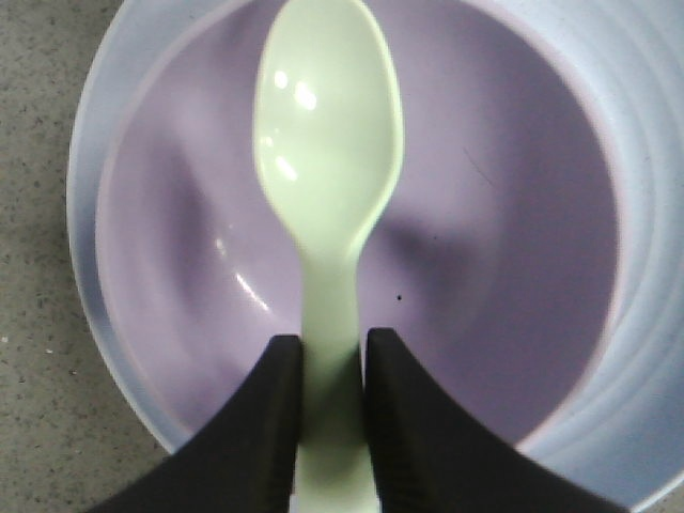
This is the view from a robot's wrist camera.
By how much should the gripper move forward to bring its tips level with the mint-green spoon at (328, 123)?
23 mm
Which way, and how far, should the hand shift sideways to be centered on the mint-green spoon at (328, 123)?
1 mm to the left
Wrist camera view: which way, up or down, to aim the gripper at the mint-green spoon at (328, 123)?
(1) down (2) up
(2) up
